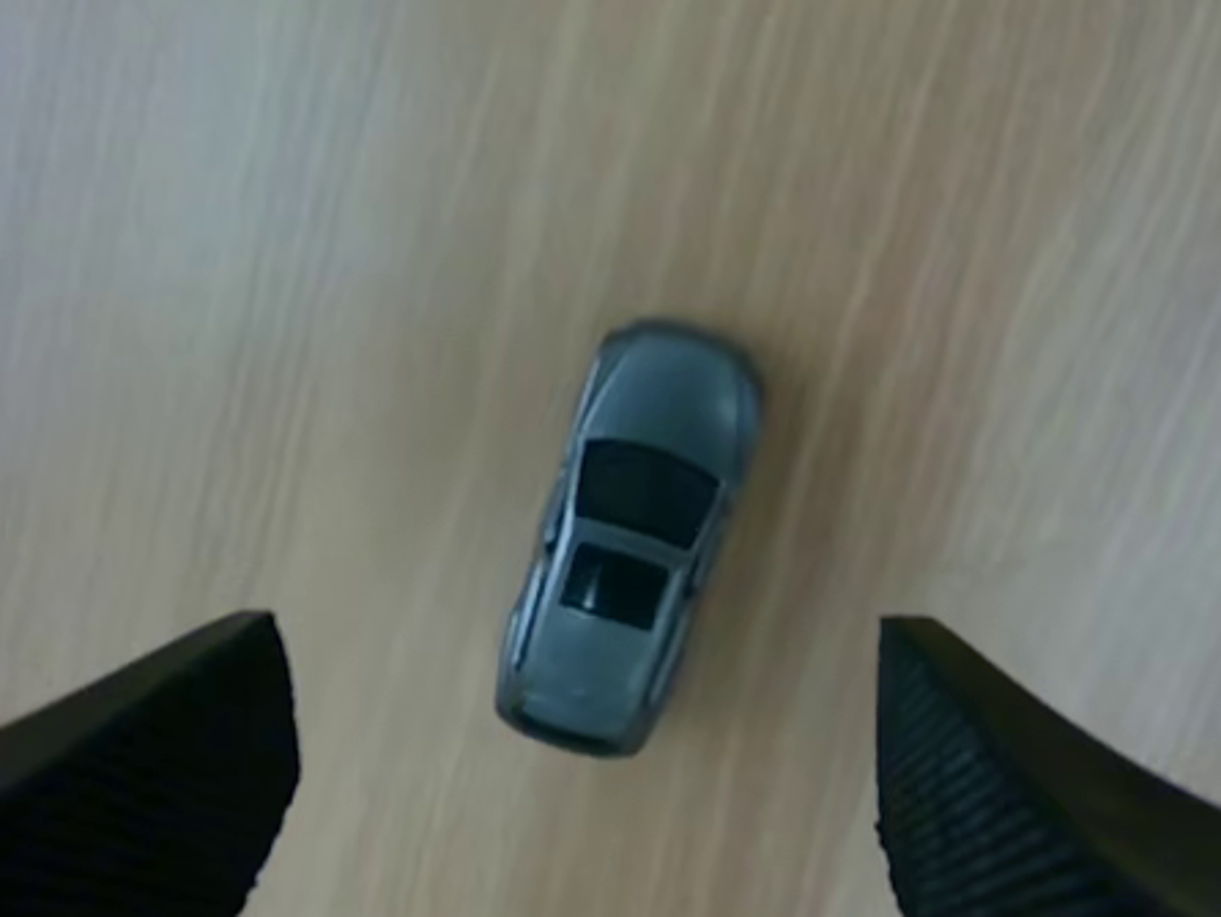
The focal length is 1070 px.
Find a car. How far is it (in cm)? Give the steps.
Location: (633, 535)
Edge pixels: (561, 746), (697, 329)
Size in pixels = √((697 − 561)² + (746 − 329)²) = 439 px
True size ≈ 6.7 cm
Distance from the camera = focal length × true size / size in pixels = 1070 × 6.7 / 439 = 16.3 cm
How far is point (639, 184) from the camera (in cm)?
17.0
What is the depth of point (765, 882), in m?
0.185
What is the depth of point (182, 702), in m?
0.091
